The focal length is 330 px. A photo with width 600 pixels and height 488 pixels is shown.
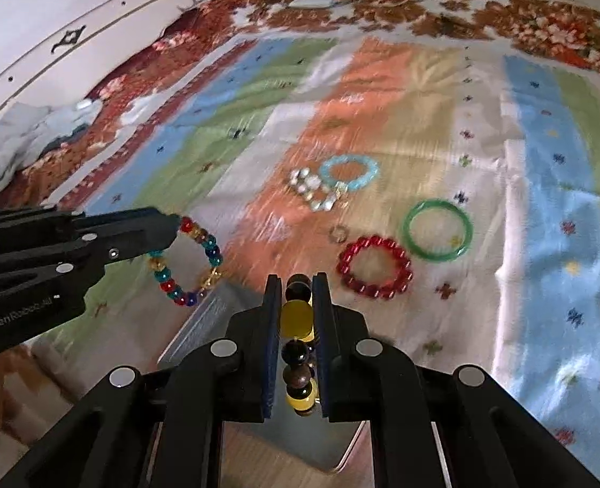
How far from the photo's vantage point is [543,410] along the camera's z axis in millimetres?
190

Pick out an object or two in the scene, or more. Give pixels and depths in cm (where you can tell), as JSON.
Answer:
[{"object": "black-and-yellow bead bracelet", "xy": [296, 318]}, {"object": "white headboard", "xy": [89, 40], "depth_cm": 74.9}]

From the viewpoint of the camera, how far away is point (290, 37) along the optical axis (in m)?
0.72

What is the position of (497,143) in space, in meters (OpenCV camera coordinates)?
(0.263, -0.126, 0.364)

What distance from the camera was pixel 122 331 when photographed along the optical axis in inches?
11.96

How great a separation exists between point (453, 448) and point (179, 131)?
1.925 ft

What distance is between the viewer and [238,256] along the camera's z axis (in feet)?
1.13

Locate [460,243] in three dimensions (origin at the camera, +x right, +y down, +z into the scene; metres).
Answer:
(0.161, 0.002, 0.304)

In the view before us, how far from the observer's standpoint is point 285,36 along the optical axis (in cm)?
72.4

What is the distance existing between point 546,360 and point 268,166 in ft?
1.29

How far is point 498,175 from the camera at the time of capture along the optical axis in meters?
0.34

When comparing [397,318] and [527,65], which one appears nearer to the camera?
[397,318]

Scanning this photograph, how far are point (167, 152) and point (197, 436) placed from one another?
527 millimetres

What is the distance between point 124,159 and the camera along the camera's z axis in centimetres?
52.2

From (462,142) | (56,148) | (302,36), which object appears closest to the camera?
(462,142)

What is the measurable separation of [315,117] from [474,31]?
1.699 ft

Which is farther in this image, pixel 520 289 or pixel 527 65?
pixel 527 65

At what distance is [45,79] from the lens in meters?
0.67
